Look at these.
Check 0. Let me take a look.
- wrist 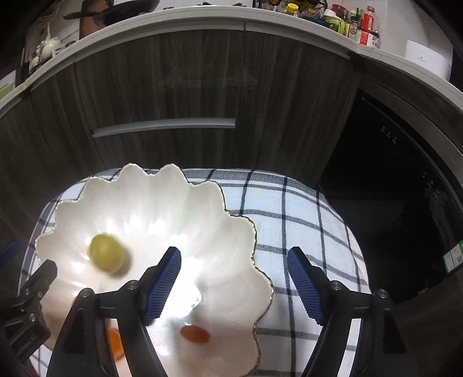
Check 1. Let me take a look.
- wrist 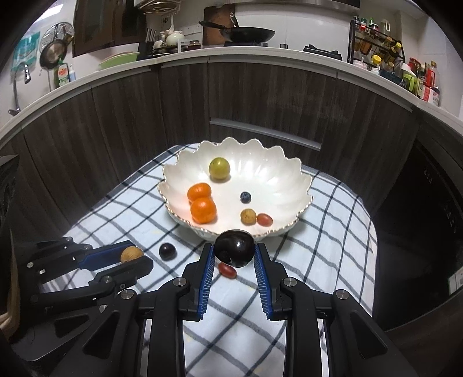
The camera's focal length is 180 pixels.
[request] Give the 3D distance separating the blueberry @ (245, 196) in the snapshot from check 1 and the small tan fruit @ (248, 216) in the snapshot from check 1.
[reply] About 2.2 in.
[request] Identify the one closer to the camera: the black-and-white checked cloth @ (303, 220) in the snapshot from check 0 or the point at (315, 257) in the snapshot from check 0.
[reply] The point at (315, 257) in the snapshot from check 0.
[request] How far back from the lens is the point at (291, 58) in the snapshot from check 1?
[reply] About 19.5 in.
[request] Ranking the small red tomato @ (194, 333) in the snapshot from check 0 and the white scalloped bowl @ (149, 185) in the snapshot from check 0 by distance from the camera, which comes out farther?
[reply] The white scalloped bowl.
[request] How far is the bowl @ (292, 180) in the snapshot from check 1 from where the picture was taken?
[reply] About 13.8 in.
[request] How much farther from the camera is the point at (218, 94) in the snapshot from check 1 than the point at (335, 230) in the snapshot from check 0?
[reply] 20.7 in.
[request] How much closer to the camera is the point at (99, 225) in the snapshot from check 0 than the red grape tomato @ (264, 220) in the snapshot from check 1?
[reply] 4.1 in.
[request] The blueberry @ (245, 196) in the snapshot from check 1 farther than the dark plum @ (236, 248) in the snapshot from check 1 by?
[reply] About 9.2 in.
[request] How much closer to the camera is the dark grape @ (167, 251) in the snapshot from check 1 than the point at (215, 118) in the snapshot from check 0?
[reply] 11.9 in.
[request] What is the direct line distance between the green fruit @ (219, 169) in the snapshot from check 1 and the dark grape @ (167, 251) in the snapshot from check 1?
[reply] About 7.8 in.
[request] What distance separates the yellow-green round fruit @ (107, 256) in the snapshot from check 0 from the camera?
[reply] About 6.2 in.
